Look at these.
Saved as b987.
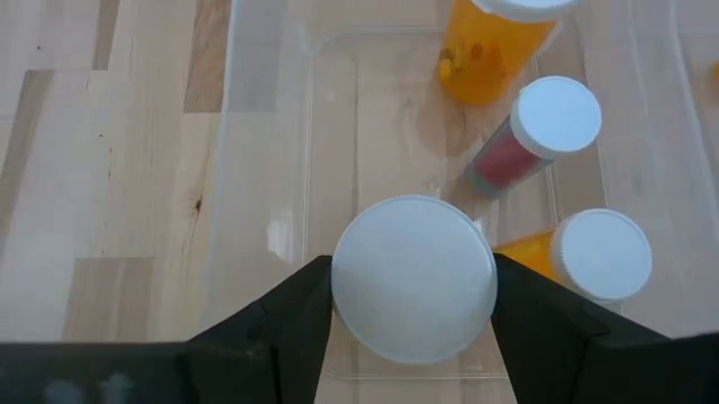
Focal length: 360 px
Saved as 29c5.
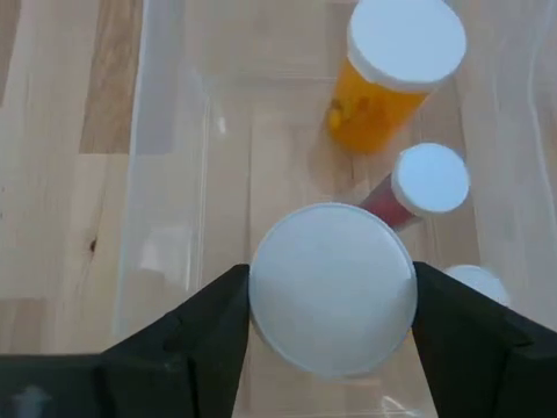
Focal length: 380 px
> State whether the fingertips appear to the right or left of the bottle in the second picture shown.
left
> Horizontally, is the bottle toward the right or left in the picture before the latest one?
right
